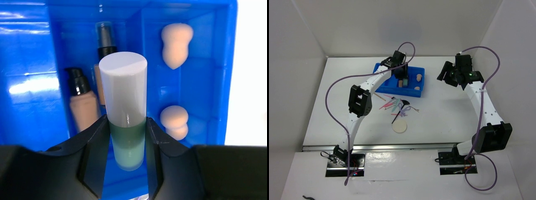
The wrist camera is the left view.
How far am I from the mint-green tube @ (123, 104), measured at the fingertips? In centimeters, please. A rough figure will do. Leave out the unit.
5
